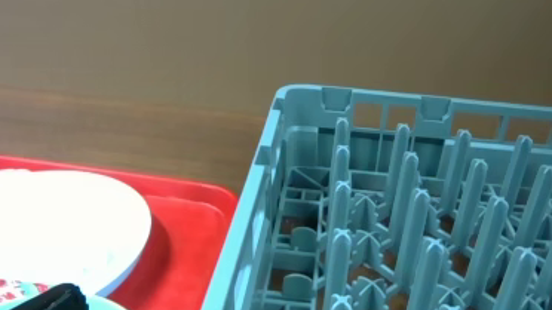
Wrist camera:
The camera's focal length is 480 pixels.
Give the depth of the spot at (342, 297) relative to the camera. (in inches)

9.0

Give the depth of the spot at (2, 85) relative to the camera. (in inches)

26.0

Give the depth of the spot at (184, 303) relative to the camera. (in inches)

13.6

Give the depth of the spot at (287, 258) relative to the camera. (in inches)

14.6

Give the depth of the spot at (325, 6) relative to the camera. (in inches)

21.8

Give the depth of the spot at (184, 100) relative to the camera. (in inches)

24.9

